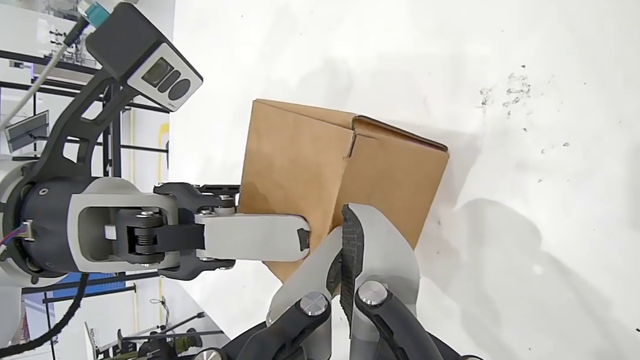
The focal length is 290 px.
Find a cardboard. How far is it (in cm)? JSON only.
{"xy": [310, 161], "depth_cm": 12.8}
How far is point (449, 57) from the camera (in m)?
0.155
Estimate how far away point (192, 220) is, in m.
0.139
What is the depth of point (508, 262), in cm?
13.8
